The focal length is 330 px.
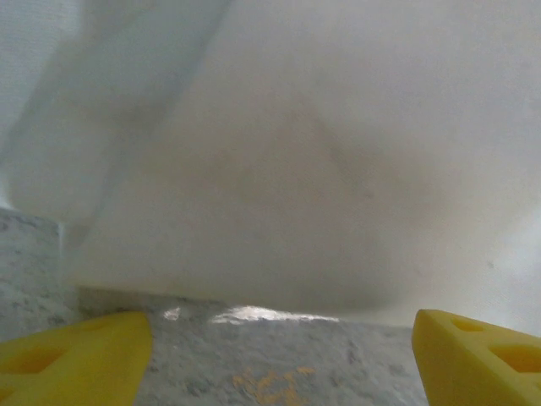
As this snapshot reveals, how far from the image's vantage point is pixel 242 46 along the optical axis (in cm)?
8.1

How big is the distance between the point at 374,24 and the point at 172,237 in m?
0.078

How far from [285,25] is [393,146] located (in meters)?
0.045

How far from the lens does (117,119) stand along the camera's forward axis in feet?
0.254

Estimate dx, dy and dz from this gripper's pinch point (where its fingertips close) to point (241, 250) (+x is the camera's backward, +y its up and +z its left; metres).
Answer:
(-0.001, 0.022, 0.011)

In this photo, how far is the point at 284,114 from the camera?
87mm

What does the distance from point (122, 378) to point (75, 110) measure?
0.064m

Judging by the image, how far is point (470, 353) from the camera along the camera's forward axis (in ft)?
0.217

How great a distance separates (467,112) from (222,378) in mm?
112

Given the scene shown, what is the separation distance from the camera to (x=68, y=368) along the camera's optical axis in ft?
0.202

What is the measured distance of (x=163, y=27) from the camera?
0.247 feet

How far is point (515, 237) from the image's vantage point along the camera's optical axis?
0.120 metres

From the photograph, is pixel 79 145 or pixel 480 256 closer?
pixel 79 145

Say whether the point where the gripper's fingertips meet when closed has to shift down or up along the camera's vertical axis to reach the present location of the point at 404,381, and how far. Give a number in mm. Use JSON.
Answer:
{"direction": "down", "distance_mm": 31}

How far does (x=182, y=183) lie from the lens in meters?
0.085

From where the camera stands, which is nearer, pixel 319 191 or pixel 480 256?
pixel 319 191

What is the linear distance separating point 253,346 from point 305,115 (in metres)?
0.071

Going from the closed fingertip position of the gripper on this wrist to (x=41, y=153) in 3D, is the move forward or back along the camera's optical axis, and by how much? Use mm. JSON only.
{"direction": "back", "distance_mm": 18}

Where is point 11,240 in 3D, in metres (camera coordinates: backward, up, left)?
(-0.078, -0.009, 0.062)

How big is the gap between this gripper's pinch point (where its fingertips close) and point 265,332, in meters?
0.011

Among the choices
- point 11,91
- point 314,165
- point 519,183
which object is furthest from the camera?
point 519,183

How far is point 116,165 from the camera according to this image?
3.14 inches

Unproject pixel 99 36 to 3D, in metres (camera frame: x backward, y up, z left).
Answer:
(-0.073, 0.037, 0.039)

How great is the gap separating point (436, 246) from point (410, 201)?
0.067ft

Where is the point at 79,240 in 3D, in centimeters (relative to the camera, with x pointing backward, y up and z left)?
(-8.1, -0.9, 4.8)

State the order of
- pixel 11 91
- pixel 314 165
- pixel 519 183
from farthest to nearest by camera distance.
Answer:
pixel 519 183
pixel 314 165
pixel 11 91

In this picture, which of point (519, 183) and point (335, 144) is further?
point (519, 183)
